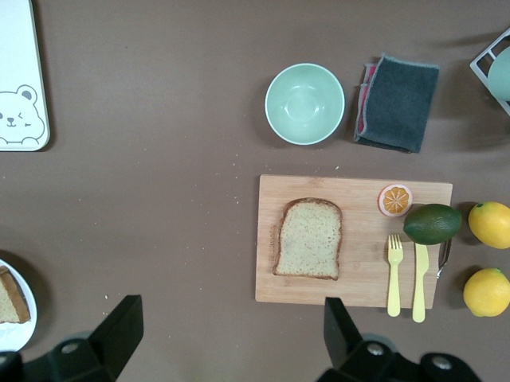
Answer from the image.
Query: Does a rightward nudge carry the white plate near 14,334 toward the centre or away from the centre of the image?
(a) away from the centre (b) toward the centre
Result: (b) toward the centre
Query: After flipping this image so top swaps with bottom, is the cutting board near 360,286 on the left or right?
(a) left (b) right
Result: (b) right
